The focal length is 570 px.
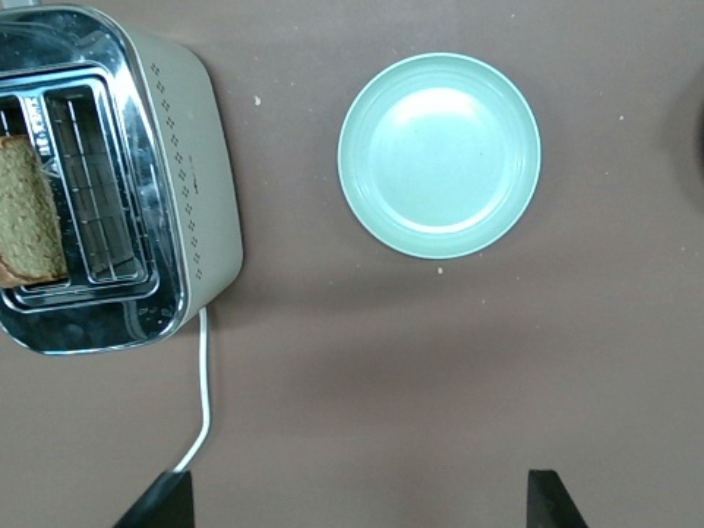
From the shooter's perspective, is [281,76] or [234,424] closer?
[281,76]

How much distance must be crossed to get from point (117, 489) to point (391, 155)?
0.502m

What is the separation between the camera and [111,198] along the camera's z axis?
43.5 centimetres

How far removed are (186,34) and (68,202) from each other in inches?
9.16

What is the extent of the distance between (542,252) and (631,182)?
0.379 feet

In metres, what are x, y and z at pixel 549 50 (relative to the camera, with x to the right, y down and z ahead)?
(0.194, -0.210, 0.542)

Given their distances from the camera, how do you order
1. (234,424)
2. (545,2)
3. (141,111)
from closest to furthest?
(141,111) → (545,2) → (234,424)

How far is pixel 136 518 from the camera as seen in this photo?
0.127 m

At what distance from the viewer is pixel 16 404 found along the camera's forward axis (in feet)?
2.200

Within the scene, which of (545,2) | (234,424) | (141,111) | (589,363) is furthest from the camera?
(234,424)

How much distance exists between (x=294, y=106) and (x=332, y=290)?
0.194 metres

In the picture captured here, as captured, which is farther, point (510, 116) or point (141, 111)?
point (510, 116)

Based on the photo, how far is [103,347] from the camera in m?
0.450

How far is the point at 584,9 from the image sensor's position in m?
0.531

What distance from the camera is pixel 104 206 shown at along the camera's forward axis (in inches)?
17.10

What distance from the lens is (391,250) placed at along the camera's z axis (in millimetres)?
598

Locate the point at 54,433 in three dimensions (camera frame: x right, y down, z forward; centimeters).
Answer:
(-33.9, 19.5, 67.5)

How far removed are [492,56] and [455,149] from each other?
0.097 m

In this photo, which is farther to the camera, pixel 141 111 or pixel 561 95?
pixel 561 95

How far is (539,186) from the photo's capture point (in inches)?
22.48

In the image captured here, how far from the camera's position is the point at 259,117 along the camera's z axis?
580 mm

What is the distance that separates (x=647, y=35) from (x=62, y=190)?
537mm

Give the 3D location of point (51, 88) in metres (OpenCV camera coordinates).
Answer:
(-0.205, -0.121, 0.406)
